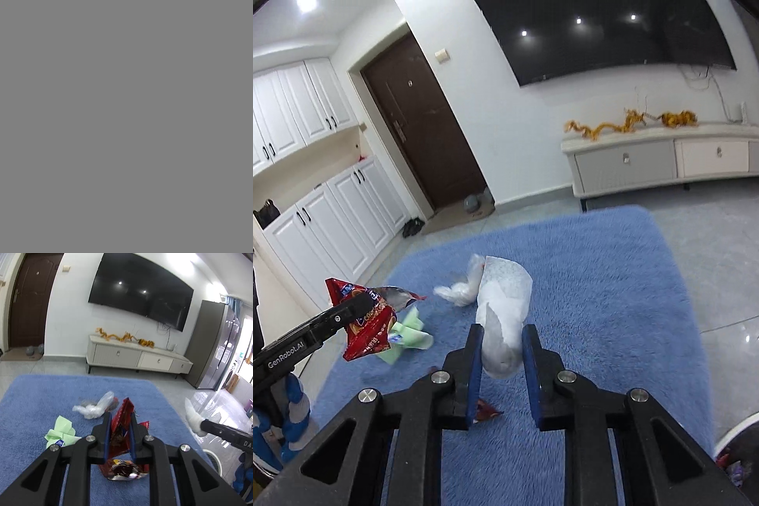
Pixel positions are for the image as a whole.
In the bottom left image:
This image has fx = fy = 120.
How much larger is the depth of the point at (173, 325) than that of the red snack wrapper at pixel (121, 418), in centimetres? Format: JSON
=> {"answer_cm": 157.6}
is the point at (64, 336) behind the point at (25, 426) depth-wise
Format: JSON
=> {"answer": true}
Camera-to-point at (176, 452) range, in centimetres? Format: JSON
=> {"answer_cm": 6.6}
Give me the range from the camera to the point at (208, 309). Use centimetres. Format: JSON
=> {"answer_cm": 157.4}
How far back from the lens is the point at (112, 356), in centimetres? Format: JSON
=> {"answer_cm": 137.1}
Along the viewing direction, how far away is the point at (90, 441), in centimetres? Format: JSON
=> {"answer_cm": 6.8}
